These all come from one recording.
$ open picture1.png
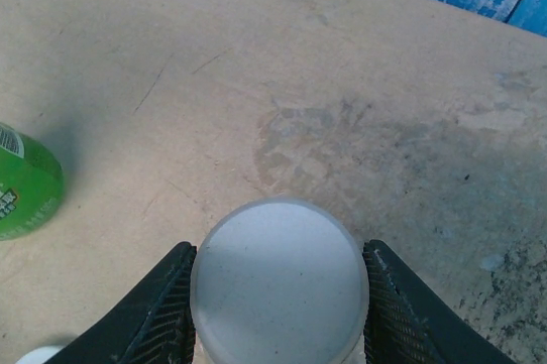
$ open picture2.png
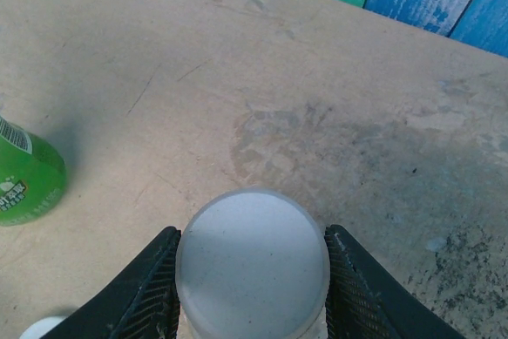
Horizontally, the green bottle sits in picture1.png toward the left.
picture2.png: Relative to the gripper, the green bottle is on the left.
